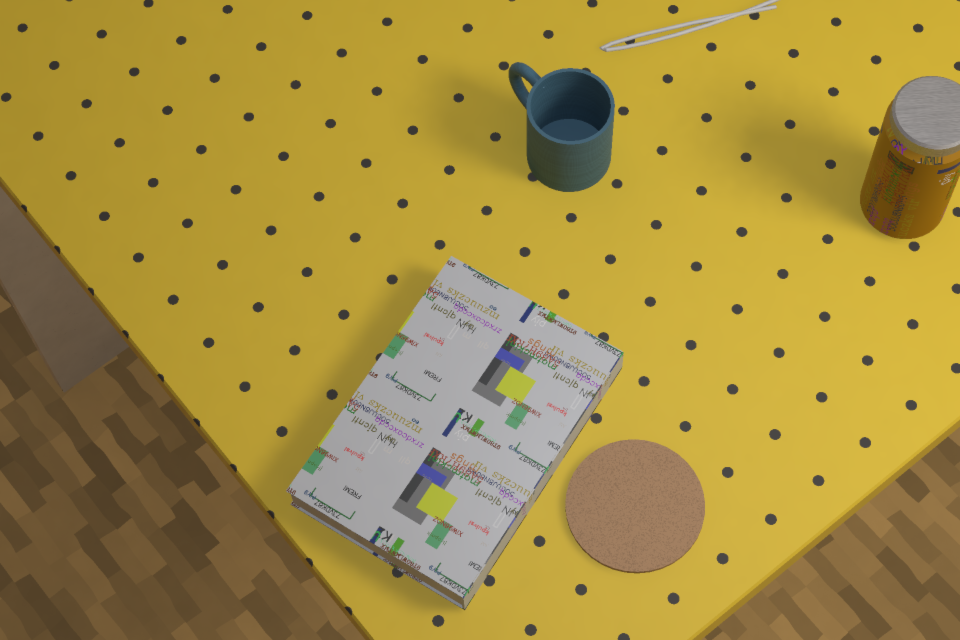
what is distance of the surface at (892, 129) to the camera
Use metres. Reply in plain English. The range from the camera to the surface at (892, 129) is 1.43 m.
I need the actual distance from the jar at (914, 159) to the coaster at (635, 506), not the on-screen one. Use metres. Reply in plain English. The vector from the jar at (914, 159) to the coaster at (635, 506) has a length of 0.32 m.
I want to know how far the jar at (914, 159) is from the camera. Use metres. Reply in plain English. The camera sees the jar at (914, 159) at a depth of 1.43 m.
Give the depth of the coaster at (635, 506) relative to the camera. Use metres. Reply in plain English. In this image, the depth of the coaster at (635, 506) is roughly 1.45 m.
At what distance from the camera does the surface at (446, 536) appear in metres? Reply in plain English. Along the camera's viewing axis, the surface at (446, 536) is 1.42 m out.
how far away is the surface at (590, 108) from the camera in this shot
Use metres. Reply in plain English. The camera sees the surface at (590, 108) at a depth of 1.56 m.
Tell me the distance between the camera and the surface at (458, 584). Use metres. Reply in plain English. The distance from the camera to the surface at (458, 584) comes out to 1.40 m.
